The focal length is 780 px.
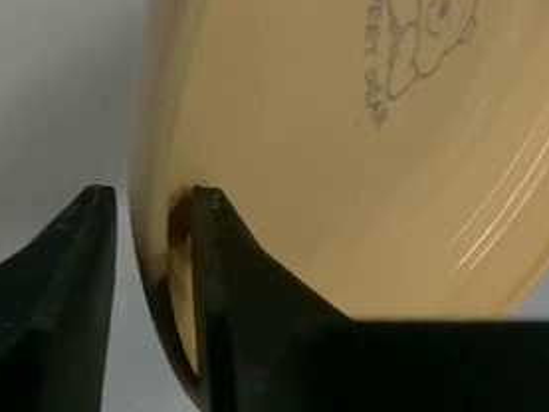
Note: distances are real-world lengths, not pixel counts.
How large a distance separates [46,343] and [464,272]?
6.98 inches

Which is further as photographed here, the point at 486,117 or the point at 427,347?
the point at 486,117

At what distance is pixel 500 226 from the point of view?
9.44 inches

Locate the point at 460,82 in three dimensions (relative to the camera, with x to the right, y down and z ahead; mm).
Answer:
(50, -34, 214)

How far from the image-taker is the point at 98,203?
0.131m

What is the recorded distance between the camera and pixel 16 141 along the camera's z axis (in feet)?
1.134

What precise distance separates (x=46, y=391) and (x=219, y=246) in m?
0.042

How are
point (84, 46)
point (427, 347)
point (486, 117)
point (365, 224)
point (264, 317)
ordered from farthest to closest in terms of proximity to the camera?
point (84, 46) > point (486, 117) > point (365, 224) > point (264, 317) > point (427, 347)

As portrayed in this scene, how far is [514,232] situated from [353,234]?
0.062m

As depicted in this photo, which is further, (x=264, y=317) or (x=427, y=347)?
(x=264, y=317)

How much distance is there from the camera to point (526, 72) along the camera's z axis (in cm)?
23.1

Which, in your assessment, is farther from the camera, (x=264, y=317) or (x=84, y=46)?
(x=84, y=46)

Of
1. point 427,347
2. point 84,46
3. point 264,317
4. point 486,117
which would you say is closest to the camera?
point 427,347

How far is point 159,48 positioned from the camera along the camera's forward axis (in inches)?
4.47

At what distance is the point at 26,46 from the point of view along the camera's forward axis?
34.5 cm

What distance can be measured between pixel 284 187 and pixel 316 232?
21 mm

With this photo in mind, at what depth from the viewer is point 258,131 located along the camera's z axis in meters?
0.159

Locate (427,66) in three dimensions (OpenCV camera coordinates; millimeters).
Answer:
(38, -36, 199)

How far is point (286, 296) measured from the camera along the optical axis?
9.4 centimetres

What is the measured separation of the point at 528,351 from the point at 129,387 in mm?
362

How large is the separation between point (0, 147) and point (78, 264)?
10.31 inches

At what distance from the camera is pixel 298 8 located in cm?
15.4

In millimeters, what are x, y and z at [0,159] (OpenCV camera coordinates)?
(-125, -21, 342)
